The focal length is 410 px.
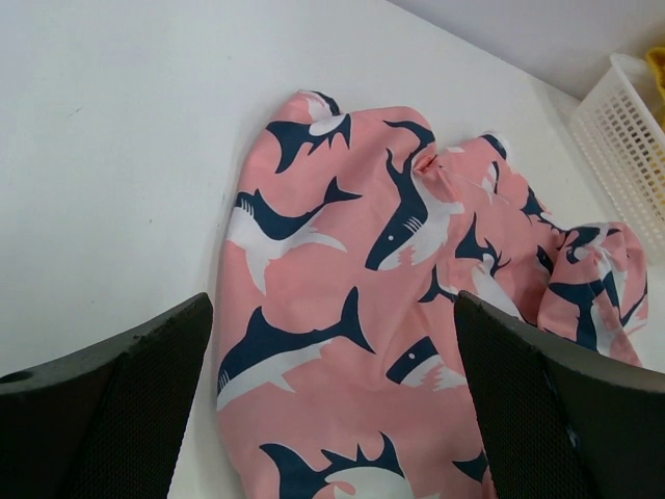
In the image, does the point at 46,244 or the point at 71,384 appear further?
the point at 46,244

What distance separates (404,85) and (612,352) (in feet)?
1.174

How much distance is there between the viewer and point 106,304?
0.232m

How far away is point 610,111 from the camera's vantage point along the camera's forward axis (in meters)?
0.610

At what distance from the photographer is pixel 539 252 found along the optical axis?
424 mm

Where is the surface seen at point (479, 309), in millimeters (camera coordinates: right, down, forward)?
(45, 18, 127)

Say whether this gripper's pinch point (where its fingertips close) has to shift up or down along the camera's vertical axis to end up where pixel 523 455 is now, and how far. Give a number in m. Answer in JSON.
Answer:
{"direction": "down", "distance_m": 0.031}

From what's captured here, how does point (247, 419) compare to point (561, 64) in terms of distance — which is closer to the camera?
point (247, 419)

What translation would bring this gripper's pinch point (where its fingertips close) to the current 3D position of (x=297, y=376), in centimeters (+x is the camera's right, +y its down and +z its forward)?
(-2.1, 5.7, 9.6)

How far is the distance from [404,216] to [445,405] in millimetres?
146

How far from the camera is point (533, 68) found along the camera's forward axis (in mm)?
693

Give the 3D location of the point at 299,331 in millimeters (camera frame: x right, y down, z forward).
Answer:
(-23, 50, 260)

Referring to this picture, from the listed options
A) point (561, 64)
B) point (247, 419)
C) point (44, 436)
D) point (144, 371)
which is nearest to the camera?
point (44, 436)

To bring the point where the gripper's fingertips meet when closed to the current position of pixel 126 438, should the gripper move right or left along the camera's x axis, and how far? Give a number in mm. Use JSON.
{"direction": "left", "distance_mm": 45}

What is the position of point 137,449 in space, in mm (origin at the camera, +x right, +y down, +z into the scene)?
(-47, 47, 95)

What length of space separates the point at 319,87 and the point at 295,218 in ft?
0.575

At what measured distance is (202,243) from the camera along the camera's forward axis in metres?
0.276

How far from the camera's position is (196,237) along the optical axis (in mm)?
276

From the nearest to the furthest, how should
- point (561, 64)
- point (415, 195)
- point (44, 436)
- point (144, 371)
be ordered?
point (44, 436), point (144, 371), point (415, 195), point (561, 64)

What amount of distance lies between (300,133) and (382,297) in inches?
5.83

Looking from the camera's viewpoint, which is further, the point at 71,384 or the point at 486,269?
the point at 486,269

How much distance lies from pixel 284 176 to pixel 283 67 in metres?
0.150

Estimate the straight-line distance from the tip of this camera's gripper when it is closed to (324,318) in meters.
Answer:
0.125

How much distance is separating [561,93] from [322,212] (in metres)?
0.649

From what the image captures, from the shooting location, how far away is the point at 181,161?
0.969ft

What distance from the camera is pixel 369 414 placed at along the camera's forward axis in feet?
0.854

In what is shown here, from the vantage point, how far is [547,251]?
16.92 inches
